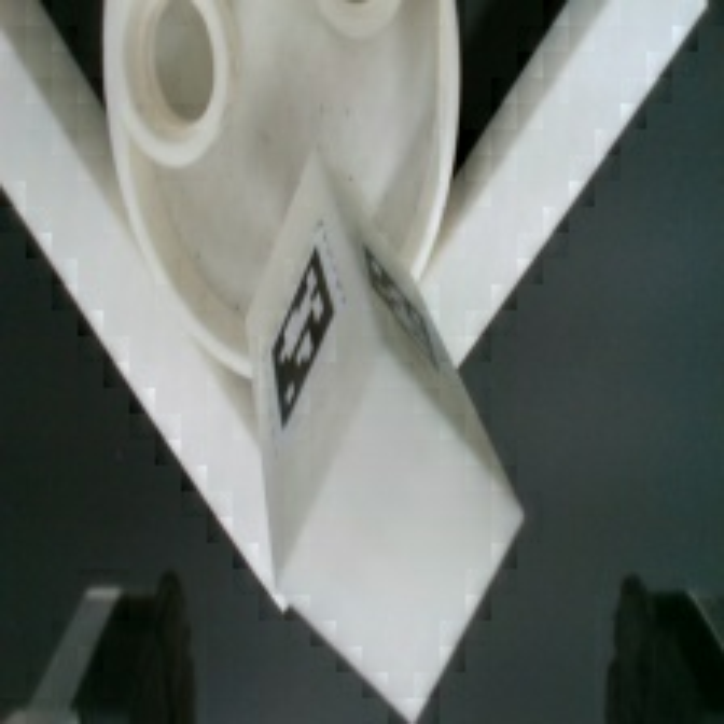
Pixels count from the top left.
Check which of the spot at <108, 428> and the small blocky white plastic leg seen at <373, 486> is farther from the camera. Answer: spot at <108, 428>
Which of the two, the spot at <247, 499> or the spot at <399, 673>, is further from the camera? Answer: spot at <247, 499>
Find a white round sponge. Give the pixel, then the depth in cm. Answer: White round sponge not found.
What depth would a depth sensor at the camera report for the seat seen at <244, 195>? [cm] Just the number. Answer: 17.5
